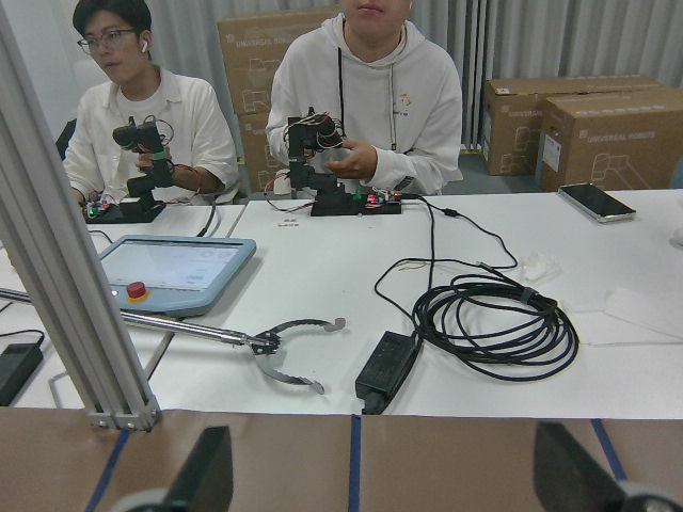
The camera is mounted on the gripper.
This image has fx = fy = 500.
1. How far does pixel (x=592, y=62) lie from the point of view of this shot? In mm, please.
Around 3009 millimeters.
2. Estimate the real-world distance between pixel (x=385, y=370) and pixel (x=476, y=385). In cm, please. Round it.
Roughly 12 centimeters.
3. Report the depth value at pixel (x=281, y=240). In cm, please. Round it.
Estimated at 100 centimeters.
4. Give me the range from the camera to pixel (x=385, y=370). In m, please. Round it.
Depth: 0.63 meters.
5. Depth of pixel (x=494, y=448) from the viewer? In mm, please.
Depth: 471 millimeters.
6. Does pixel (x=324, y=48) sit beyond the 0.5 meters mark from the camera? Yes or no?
Yes
